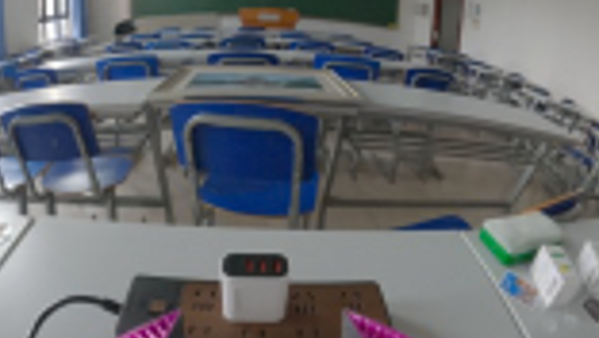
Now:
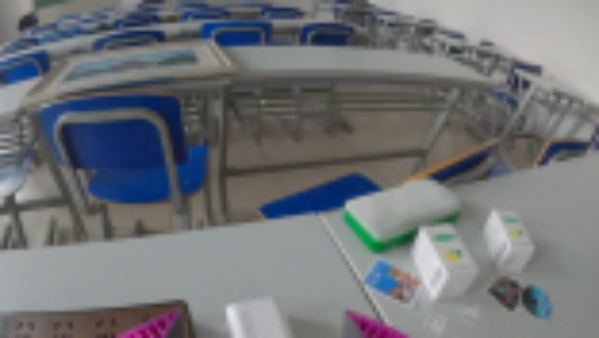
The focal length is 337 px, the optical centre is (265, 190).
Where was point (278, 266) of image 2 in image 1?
[434, 268]
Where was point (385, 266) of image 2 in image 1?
[513, 277]
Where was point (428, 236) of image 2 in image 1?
[547, 252]
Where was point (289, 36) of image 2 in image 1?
[393, 77]
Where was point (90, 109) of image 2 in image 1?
[227, 114]
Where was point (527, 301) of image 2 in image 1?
out of view
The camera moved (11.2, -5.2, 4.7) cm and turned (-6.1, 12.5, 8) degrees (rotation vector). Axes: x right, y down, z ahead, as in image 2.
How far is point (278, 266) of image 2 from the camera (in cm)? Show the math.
In image 1: (434, 268)
Lens distortion: too large to triangulate
Depth ≈ 35.0 cm
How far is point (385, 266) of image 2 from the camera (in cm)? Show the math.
In image 1: (513, 277)
Lens distortion: too large to triangulate
Depth ≈ 34.8 cm
